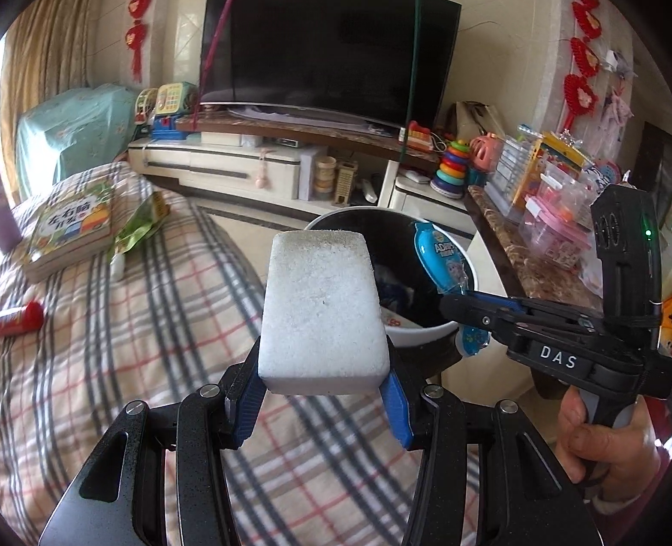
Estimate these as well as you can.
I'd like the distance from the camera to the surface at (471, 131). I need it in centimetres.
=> 98.3 cm.
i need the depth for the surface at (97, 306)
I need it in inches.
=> 7.2 in.
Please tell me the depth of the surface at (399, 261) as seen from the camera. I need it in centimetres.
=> 37.6 cm.
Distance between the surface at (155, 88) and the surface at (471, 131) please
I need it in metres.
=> 1.785 m.
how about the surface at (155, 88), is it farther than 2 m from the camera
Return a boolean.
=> False
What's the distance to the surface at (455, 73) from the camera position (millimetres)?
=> 916 mm.
